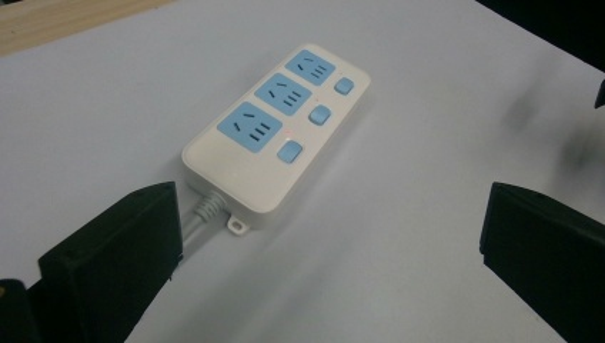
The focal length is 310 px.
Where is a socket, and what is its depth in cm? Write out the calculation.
Pixel: (284, 93)
Opposite edges: (266, 82), (300, 105)
Size in pixels = sqrt((300 - 266)^2 + (105 - 82)^2) = 41 px
Physical size: about 3.3 cm
Depth = focal length * physical size / size in pixels = 310 * 3.3 / 41 = 25.0 cm
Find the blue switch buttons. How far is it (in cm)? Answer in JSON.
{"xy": [318, 115], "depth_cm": 22.9}
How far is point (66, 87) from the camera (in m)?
0.234
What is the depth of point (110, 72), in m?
0.250
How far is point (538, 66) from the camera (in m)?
0.391
